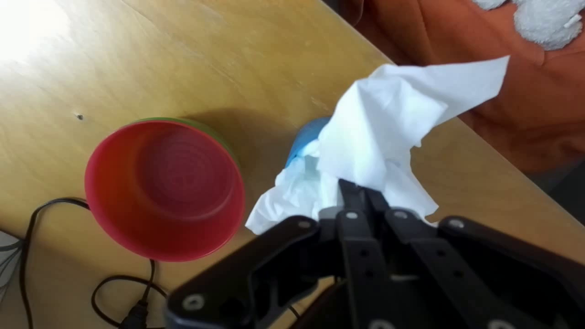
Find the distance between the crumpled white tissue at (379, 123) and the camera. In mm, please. 157 mm or so.
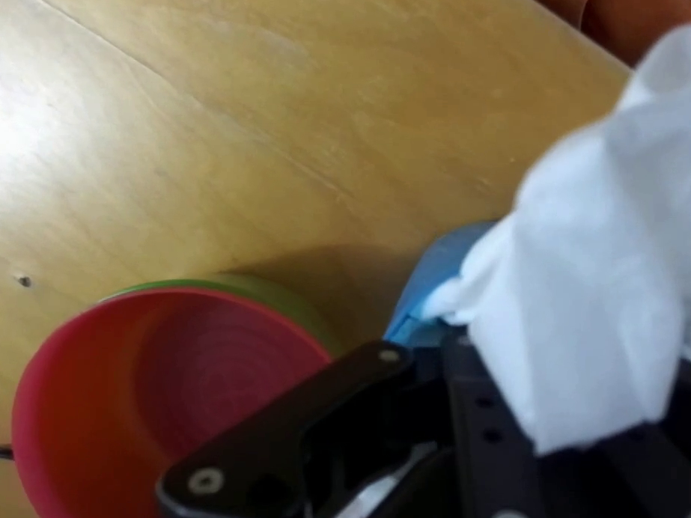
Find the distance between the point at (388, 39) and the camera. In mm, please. 191 mm or so.
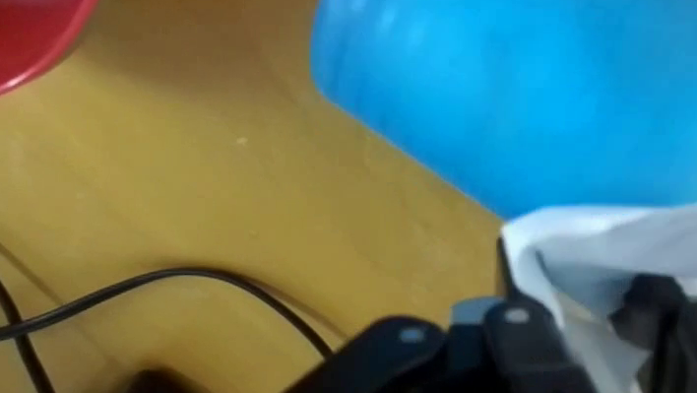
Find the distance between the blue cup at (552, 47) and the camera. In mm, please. 137 mm or so.
